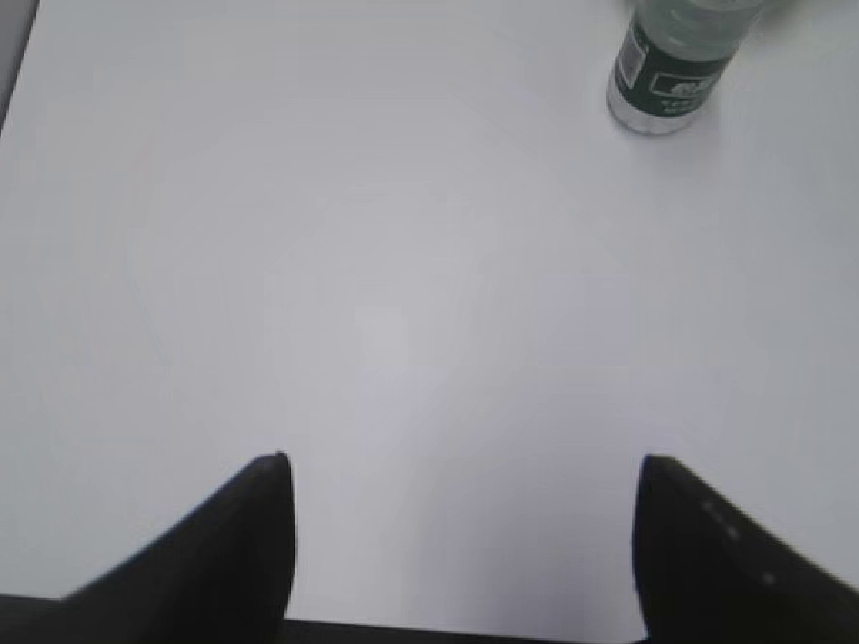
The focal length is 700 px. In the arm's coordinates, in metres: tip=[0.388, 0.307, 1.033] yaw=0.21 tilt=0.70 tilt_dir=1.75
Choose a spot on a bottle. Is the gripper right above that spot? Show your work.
Bottle: at (679, 46)
Spot straight below the gripper: (438, 540)
Offset right in the picture ≈ 0.118 m
Offset up in the picture ≈ 0.240 m
Picture right, in the arm's axes = (cos(yaw), sin(yaw)) = (cos(0.21), sin(0.21)) = (0.978, 0.208)
Picture up, in the arm's axes = (-sin(yaw), cos(yaw)) = (-0.208, 0.978)
Move = offset right × picture right + offset up × picture up = 0.118 × (0.978, 0.208) + 0.240 × (-0.208, 0.978) = (0.065, 0.259) m
Target = tip + move = (0.388, 0.307) + (0.065, 0.259) = (0.453, 0.566) m
Distance to move = √(0.065² + 0.259²) = 0.267 m
Lined up (within 0.02 m)? 0.267 ≥ 0.02, so no
